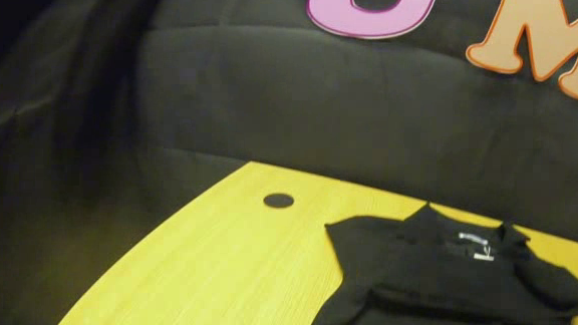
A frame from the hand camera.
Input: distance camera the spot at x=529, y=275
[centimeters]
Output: 25.6 cm, roughly.
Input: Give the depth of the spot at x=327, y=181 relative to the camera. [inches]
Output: The camera is 25.5 in from the spot at x=327, y=181.
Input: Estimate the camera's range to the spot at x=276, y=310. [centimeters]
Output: Roughly 29.3 cm from the viewpoint.
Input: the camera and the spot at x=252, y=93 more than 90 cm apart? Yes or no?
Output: no
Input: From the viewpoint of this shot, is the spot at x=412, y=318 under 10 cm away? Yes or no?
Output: no
